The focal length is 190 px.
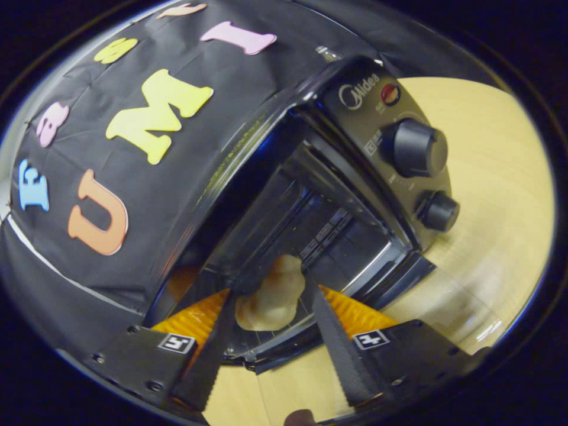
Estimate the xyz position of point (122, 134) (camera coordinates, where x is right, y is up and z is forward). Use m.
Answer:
(-0.551, 0.322, 0.409)

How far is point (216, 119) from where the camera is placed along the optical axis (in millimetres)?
513

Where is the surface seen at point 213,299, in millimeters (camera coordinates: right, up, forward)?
(-45, -65, 107)

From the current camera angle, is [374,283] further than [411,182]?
Yes

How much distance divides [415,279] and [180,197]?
2.124 feet

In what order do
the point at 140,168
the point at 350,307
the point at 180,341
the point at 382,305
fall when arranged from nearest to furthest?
the point at 180,341 → the point at 350,307 → the point at 382,305 → the point at 140,168

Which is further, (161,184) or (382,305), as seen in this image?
(161,184)

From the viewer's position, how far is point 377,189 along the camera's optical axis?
10.6cm

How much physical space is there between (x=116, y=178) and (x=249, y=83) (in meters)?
0.590

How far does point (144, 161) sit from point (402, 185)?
67.9 centimetres

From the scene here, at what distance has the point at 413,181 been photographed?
10.3cm

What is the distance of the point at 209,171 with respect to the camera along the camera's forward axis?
56.6 cm

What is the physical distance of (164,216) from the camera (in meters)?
0.555

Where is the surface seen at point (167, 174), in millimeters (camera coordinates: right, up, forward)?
(-379, 148, 522)

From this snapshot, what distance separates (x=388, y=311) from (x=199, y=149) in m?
0.647

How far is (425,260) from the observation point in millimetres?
150

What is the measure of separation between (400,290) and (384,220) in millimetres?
98

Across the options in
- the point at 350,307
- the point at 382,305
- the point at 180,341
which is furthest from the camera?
the point at 382,305

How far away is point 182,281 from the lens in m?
0.091

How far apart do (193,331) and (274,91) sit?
0.700 metres

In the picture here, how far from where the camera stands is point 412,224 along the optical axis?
0.127 meters

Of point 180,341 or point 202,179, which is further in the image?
point 202,179

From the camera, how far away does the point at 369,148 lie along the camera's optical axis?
0.082m
